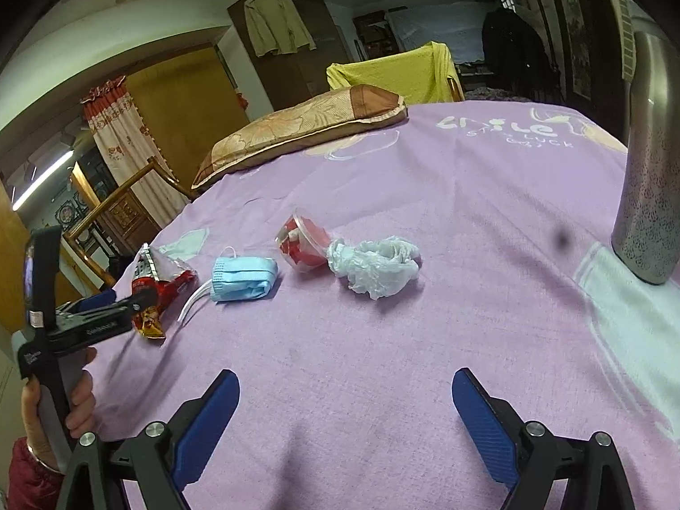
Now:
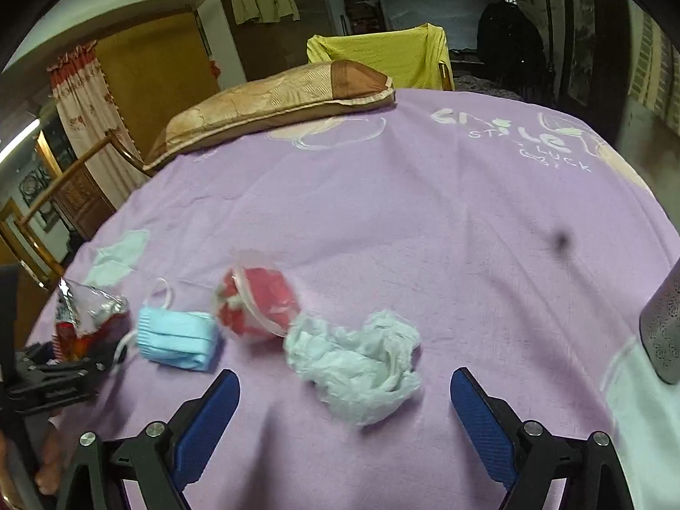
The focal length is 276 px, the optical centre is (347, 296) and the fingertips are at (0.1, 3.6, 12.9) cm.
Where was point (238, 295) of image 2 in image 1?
[297, 228]
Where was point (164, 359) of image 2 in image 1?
[233, 293]
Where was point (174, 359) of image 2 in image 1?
[242, 290]
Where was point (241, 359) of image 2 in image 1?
[294, 285]
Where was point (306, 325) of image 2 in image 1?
[341, 241]
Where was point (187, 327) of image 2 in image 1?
[254, 264]
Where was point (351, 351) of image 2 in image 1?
[371, 252]
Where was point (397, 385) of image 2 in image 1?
[400, 263]
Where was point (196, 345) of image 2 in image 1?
[261, 275]
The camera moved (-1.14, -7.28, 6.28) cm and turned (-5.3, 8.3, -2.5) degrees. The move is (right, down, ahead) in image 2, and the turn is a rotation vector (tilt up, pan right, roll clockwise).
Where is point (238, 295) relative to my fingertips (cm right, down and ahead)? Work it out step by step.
Same point in image 1: (297, 228)
Lens distortion: small
Without the rotation = (297, 228) rotated by (5.3, -8.3, 2.5) degrees = (256, 194)
Shift in y = 194 - 295 = -101 px
Pixels from centre = 194 - 296 = -102 px
Depth = (focal length · move down - pixels from centre · move ahead) / shift = (276 · (-7.28) - (-102) · 6.28) / (-101) = (-2009.28 - (-640.56)) / (-101) = -1368.72 / (-101) = 13.6 cm
Right of the camera ≈ -5.7 cm
Down from the camera ≈ -0.1 cm
From the fingertips = (right, down, depth) - fingertips = (-5.7, -0.1, 13.6) - (0.1, 3.6, 12.9) = (-5.8, -3.7, 0.7) cm
Is that point where the fingertips would close? no
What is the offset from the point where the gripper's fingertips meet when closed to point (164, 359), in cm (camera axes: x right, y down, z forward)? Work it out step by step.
Same point in image 1: (233, 293)
Lens distortion: too large to triangulate
Depth ≈ 15.3 cm
Right of the camera ≈ -12.4 cm
Down from the camera ≈ 4.3 cm
From the fingertips = (right, down, depth) - fingertips = (-12.4, 4.3, 15.3) - (0.1, 3.6, 12.9) = (-12.5, 0.7, 2.4) cm
Is that point where the fingertips would close? no
